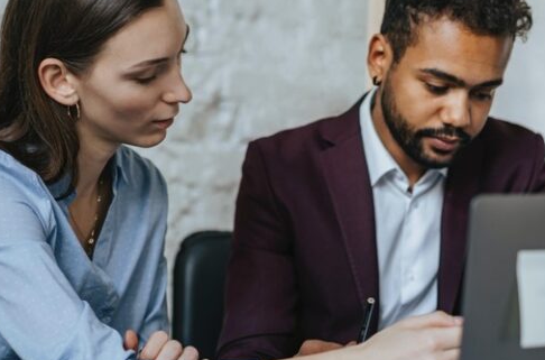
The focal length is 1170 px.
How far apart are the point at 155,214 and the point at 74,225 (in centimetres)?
15

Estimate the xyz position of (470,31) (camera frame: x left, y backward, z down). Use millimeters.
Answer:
(-334, -1973, -250)

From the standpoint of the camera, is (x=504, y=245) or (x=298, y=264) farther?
(x=298, y=264)

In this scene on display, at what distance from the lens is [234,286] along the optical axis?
1968 millimetres

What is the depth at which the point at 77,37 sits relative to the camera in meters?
1.63

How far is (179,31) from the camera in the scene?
5.53 feet

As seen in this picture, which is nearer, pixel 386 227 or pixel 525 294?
pixel 525 294

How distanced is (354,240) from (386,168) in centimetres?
15

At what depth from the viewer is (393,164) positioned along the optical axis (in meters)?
2.05

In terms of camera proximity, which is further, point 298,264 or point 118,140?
point 298,264

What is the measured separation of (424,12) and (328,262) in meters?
0.46

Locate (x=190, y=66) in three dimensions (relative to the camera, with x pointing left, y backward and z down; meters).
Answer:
(0.19, -2.74, -0.27)

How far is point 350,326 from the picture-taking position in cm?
199

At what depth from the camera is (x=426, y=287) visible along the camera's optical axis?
2.02 meters

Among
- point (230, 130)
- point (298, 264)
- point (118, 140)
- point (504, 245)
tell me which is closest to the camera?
point (504, 245)

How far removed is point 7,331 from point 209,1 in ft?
5.14

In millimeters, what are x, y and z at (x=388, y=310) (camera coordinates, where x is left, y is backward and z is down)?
(-201, -2014, 225)

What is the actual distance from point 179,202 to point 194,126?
0.18m

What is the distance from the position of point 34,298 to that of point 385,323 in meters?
0.83

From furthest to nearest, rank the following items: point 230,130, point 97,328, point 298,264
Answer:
point 230,130, point 298,264, point 97,328

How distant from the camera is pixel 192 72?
2746 millimetres

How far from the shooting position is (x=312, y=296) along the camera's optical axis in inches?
79.3

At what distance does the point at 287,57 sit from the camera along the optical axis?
9.65 feet
